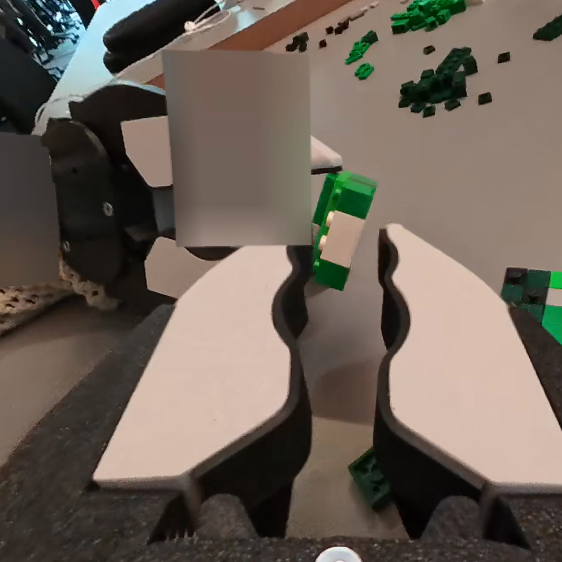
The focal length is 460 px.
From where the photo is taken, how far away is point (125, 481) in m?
0.07

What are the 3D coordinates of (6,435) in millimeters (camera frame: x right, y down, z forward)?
(-145, 82, 276)

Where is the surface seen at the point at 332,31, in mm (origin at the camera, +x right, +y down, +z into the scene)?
(61, -278, 489)

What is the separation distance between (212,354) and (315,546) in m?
0.04

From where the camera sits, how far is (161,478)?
67 mm

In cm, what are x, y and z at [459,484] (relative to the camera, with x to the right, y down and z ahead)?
(2.6, 2.8, 6.3)

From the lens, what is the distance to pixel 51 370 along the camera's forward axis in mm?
298

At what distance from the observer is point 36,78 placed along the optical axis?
126.9 cm

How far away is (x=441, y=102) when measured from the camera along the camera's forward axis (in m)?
0.30

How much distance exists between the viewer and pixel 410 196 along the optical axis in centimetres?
24.9

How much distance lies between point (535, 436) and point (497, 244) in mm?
153

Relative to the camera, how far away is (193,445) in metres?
0.07

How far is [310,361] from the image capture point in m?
0.21

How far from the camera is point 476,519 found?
0.06 m
